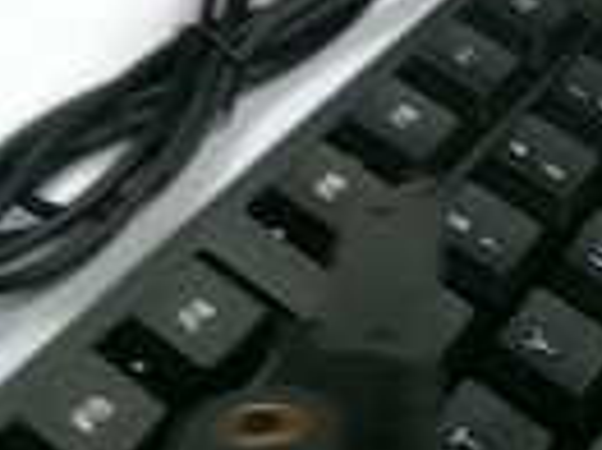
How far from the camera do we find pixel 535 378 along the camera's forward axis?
0.449 feet

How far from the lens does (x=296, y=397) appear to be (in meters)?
0.076

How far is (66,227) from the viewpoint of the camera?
16.5 cm

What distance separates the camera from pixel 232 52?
7.27 inches

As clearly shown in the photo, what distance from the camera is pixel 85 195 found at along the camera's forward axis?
16.7cm

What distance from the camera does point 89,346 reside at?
0.140 m

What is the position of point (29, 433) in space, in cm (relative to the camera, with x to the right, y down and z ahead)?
(-3.3, 2.6, 13.0)

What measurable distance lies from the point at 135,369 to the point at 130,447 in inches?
0.51

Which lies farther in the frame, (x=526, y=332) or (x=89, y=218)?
(x=89, y=218)

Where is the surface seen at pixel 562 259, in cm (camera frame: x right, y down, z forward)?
(4.0, 0.5, 14.9)

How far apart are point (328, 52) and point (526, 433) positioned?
0.322 feet

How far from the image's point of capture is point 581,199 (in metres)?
0.157

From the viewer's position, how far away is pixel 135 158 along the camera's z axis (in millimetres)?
171

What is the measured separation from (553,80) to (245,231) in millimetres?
63

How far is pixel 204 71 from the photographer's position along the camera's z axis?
0.183 meters

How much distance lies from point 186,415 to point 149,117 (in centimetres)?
6.5

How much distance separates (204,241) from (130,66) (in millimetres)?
47

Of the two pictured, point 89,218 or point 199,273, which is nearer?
point 199,273

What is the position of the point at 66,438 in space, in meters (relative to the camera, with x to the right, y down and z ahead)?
(-0.028, 0.026, 0.129)

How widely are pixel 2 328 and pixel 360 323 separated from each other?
96 millimetres
